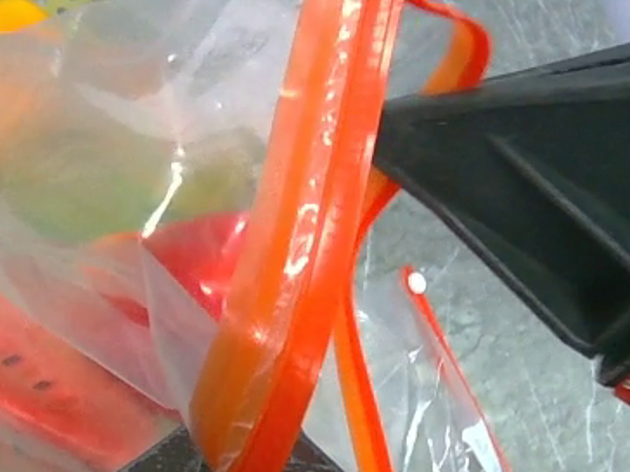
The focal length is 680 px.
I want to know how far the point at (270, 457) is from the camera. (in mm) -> 87
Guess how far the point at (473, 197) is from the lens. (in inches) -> 6.6
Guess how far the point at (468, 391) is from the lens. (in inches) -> 19.2
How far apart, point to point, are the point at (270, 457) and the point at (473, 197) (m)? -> 0.099
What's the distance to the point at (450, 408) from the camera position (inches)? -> 18.7
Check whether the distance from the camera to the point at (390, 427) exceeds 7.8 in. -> Yes.
